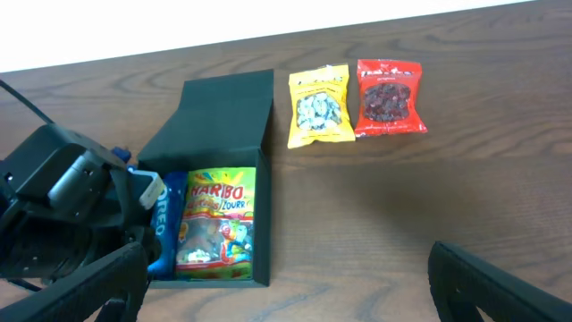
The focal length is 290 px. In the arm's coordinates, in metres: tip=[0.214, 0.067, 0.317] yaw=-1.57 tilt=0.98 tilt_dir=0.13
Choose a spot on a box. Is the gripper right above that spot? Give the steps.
Box: pixel (209, 137)
Going straight down, the gripper lands at: (332, 315)
Error right in the picture ≈ -0.173 m
Error up in the picture ≈ 0.251 m
Picture right, in the arm's axes = (cos(yaw), sin(yaw)) = (cos(-1.57), sin(-1.57)) = (0.001, -1.000)
Picture up, in the arm's axes = (-sin(yaw), cos(yaw)) = (1.000, 0.001)
Move = error right × picture right + error up × picture up = -0.173 × (0.001, -1.000) + 0.251 × (1.000, 0.001) = (0.251, 0.173) m
Target = tip + move = (0.214, 0.067) + (0.251, 0.173) = (0.465, 0.240) m
Length of the move = √(0.251² + 0.173²) = 0.305 m
Lined up (within 0.02 m)? 0.305 ≥ 0.02, so no
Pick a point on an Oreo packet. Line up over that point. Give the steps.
Oreo packet: pixel (170, 205)
Going straight down, the gripper lands at: (332, 315)
Error right in the picture ≈ -0.236 m
Error up in the picture ≈ 0.149 m
Picture right, in the arm's axes = (cos(yaw), sin(yaw)) = (cos(-1.57), sin(-1.57)) = (0.001, -1.000)
Picture up, in the arm's axes = (-sin(yaw), cos(yaw)) = (1.000, 0.001)
Move = error right × picture right + error up × picture up = -0.236 × (0.001, -1.000) + 0.149 × (1.000, 0.001) = (0.149, 0.236) m
Target = tip + move = (0.214, 0.067) + (0.149, 0.236) = (0.363, 0.303) m
Length of the move = √(0.149² + 0.236²) = 0.279 m
Already lined up (within 0.02 m)? 0.279 ≥ 0.02, so no
